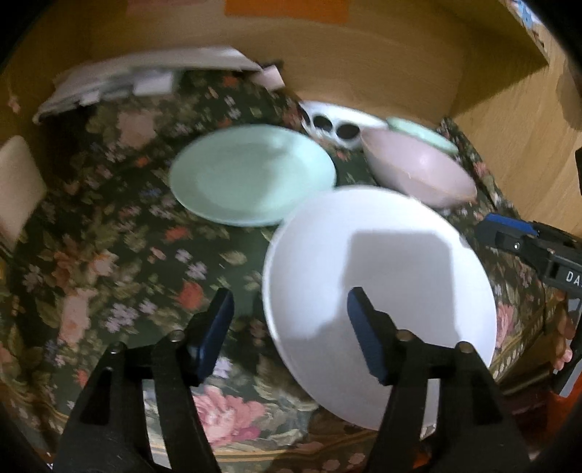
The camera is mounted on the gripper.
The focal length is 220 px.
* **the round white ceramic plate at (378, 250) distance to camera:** 18.1 centimeters
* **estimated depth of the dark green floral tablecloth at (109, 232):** 16.7 centimeters
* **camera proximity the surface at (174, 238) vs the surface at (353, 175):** The surface at (174, 238)
